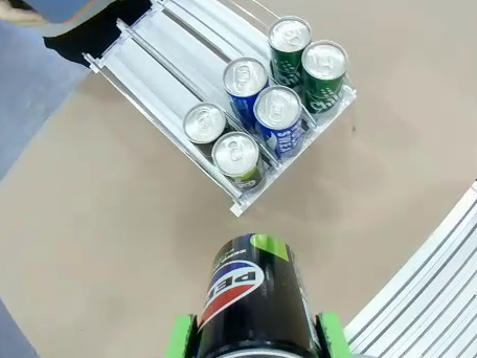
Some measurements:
**How far should the jaws open to grab the blue can at (279,108)?**
0.048 meters.

**How far is the blue can at (279,108) from me, looking through this camera?**
0.398 meters.

